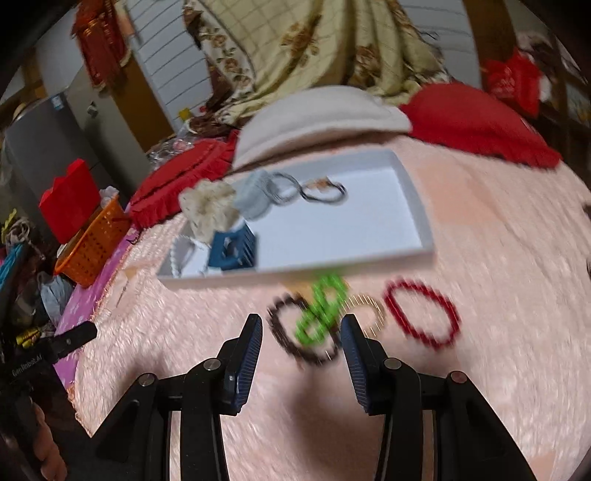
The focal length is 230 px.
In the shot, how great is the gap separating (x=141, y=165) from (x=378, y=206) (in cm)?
172.6

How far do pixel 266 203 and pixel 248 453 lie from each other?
30.7cm

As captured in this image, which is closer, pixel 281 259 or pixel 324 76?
pixel 281 259

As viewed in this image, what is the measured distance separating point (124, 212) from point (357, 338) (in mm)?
770

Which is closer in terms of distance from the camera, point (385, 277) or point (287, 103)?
point (385, 277)

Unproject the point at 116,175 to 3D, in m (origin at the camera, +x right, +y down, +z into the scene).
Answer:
(-1.479, -0.711, 1.324)

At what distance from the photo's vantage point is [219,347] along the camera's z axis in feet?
0.68

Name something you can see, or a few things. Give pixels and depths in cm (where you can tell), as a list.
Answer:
- bracelets [317,315]
- tray [413,207]: 23.0 cm

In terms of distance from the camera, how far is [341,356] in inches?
6.60

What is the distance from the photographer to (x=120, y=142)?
3.638 ft

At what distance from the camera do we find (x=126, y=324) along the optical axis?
28.0 cm

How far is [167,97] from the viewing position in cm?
91.1

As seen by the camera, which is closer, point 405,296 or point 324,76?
point 405,296

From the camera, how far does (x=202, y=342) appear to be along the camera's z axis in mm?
218

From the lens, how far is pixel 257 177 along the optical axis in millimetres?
322

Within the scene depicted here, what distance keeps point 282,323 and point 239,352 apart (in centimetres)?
12.3

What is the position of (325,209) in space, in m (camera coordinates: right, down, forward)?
(0.037, -0.070, 0.292)

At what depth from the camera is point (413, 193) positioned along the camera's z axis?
22.6 cm
